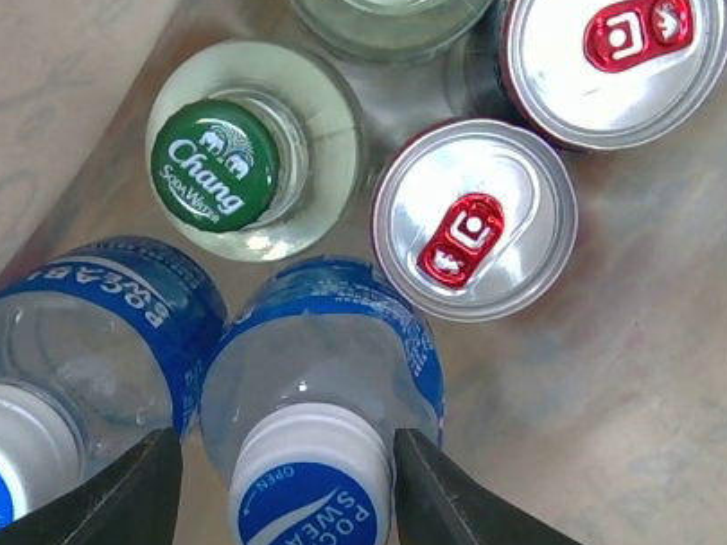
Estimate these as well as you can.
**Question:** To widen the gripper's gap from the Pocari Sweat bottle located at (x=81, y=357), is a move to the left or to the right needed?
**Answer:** Right.

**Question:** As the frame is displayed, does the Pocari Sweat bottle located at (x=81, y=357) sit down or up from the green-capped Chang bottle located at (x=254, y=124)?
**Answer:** Down.

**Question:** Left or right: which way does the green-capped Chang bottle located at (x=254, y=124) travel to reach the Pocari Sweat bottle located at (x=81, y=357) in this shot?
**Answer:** Left.

